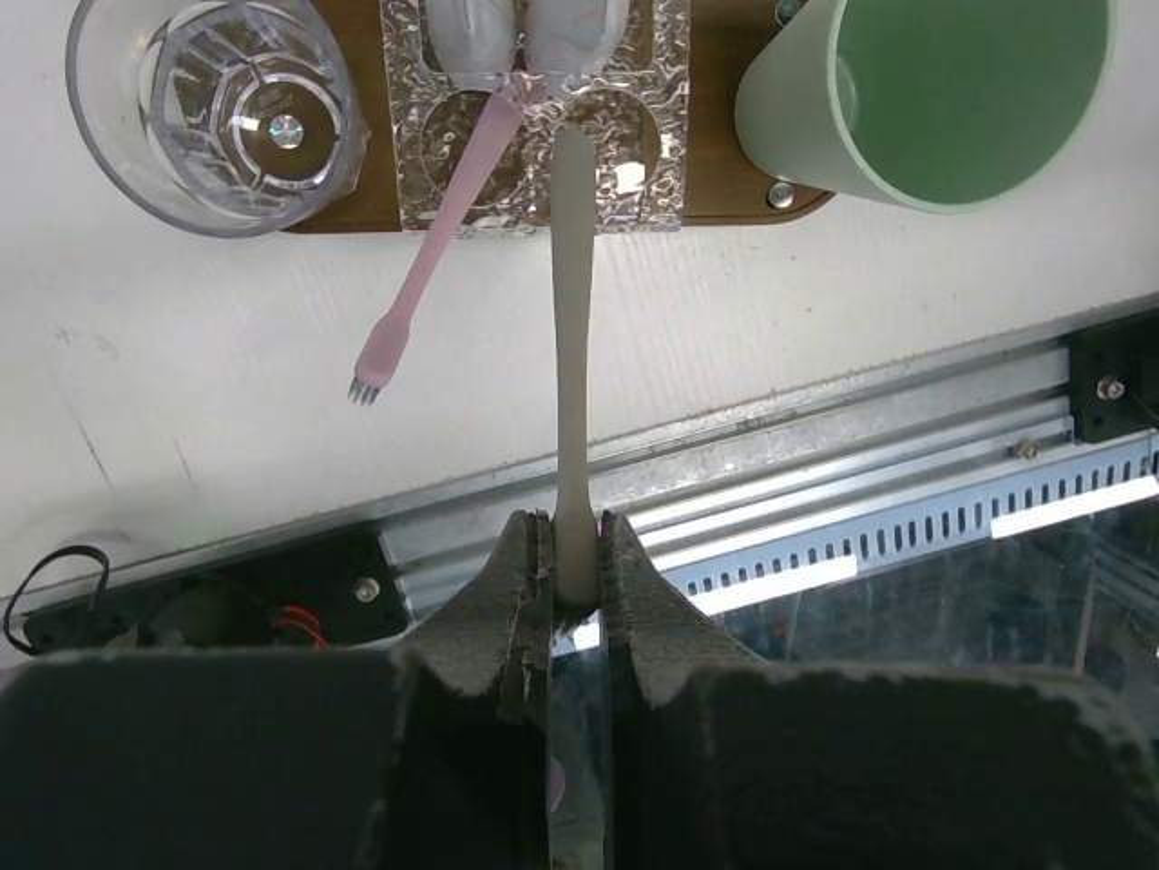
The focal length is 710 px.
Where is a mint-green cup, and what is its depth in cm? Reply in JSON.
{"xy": [919, 104], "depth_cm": 28.2}
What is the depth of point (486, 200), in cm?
24.5
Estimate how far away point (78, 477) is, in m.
0.36
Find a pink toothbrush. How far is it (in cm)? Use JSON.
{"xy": [500, 118], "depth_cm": 23.7}
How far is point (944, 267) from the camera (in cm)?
37.9
